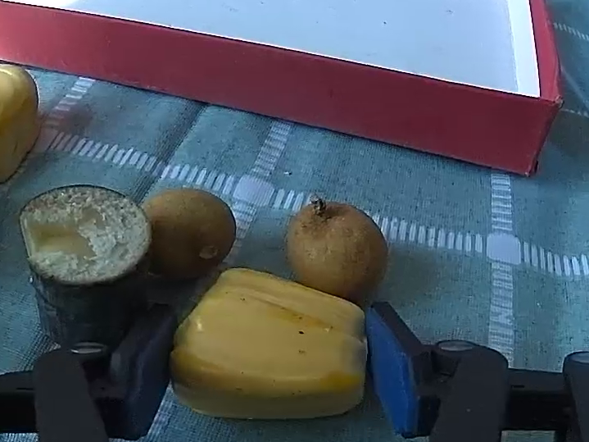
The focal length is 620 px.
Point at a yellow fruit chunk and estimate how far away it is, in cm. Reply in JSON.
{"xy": [264, 345], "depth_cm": 12.9}
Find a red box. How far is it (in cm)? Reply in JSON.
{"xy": [409, 34], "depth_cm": 30.9}
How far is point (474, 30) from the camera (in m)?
0.319
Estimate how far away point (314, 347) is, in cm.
13.0
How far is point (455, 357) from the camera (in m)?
0.093
